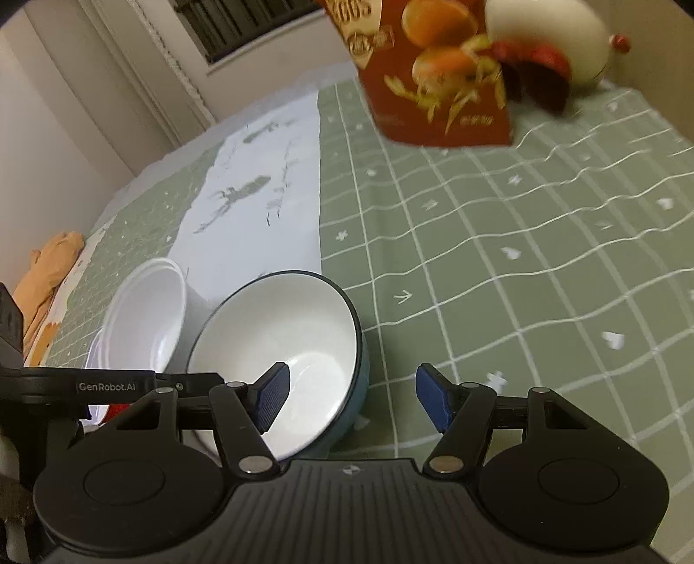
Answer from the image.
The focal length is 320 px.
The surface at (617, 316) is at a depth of 176 mm.
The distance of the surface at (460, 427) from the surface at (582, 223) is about 258 mm.
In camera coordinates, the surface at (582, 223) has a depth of 230 mm.
